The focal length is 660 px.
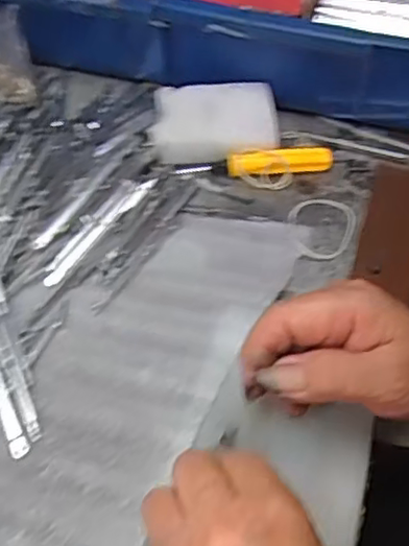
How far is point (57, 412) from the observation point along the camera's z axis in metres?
0.34

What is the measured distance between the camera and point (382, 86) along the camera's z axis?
1.511 feet

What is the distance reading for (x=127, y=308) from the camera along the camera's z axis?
380 mm

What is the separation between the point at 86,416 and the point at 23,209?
0.14 m

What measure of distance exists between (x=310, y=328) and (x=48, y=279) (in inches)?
6.84

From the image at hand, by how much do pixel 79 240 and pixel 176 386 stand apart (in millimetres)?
117

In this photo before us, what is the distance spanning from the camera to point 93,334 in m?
0.37

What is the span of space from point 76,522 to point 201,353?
103 mm

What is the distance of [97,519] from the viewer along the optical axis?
30.3 cm

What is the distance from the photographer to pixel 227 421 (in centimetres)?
32.6

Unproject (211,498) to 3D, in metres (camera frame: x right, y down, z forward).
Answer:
(0.003, 0.083, 0.241)

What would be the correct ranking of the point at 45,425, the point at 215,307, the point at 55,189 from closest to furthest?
1. the point at 45,425
2. the point at 215,307
3. the point at 55,189

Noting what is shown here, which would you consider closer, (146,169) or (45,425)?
(45,425)

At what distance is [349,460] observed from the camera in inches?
12.46

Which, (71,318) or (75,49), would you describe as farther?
(75,49)

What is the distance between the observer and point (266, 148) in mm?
442

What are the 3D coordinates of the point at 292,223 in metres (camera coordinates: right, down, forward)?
(0.056, -0.031, 0.413)

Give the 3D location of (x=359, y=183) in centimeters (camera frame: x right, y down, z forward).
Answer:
(10.5, -6.0, 44.1)

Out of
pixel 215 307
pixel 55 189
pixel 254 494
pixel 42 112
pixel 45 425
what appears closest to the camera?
pixel 254 494

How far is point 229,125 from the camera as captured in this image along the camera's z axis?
0.45m

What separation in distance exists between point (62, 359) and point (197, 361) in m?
0.07

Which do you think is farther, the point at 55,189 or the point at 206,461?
the point at 55,189

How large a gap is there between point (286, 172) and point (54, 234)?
0.522 feet
